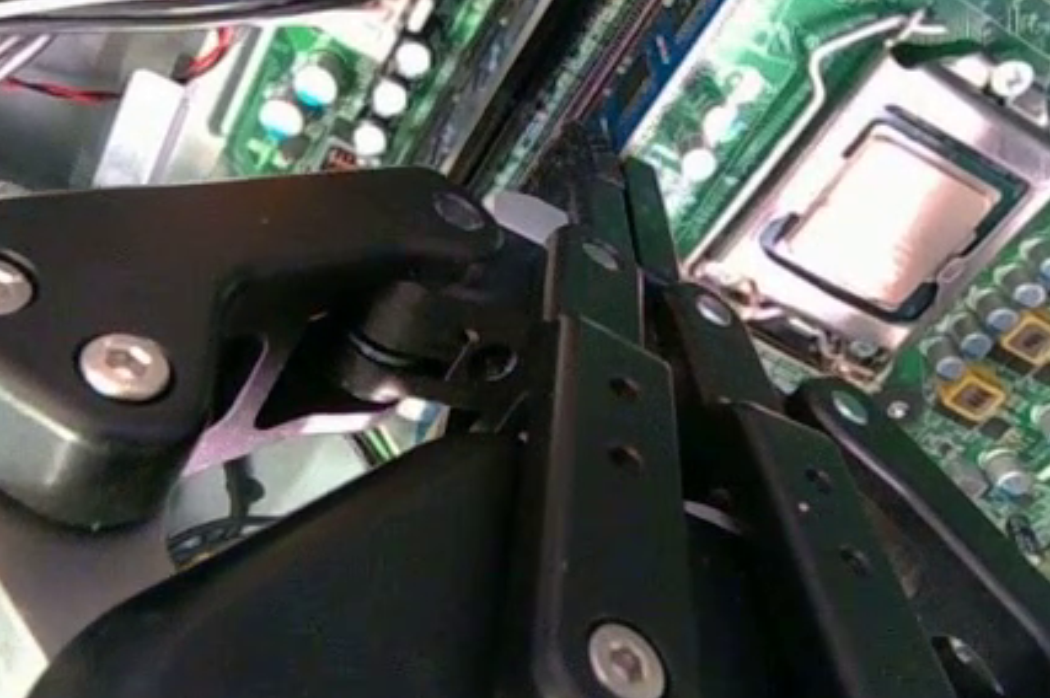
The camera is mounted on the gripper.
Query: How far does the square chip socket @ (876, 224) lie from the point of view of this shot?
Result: 7.4 in.
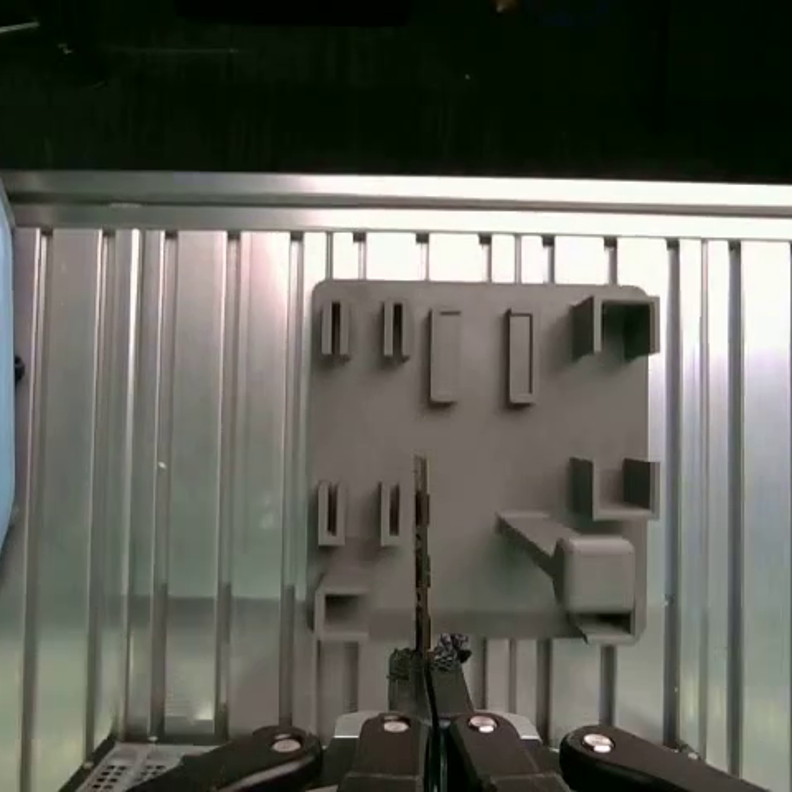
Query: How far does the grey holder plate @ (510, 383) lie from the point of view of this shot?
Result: 15.4 in.
